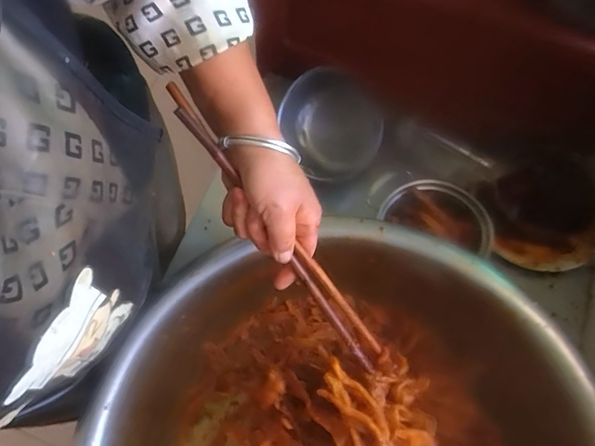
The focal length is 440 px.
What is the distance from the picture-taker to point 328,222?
1.789ft

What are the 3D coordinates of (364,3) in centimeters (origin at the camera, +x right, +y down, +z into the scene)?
(10.3, -33.8, 69.0)

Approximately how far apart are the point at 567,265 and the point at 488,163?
0.304 metres

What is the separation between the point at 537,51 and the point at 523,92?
7.3 cm

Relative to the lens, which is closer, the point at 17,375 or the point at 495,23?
the point at 17,375

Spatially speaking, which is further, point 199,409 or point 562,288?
point 562,288

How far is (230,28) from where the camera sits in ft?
1.127

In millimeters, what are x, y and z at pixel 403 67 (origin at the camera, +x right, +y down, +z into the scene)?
(179, -264, 766)

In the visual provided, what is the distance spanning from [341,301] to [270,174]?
0.470ft

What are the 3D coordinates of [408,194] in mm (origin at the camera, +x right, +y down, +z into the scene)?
(163, -42, 666)

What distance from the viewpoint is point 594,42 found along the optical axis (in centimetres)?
56.1

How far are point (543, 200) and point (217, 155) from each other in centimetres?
62.2

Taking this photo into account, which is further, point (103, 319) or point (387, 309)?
point (387, 309)

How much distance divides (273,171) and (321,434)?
0.266 meters

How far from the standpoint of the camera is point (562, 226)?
770 mm

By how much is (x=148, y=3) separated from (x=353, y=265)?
372mm

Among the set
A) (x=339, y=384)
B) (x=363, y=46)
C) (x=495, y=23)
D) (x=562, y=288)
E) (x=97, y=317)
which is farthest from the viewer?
(x=562, y=288)

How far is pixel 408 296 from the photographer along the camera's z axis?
55.8 cm

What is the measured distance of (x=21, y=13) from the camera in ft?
0.609

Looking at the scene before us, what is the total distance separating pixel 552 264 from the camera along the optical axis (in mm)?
823

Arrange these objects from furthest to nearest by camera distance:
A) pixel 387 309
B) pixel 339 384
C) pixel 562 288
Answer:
1. pixel 562 288
2. pixel 387 309
3. pixel 339 384

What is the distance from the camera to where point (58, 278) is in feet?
0.692

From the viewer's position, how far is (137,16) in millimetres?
327
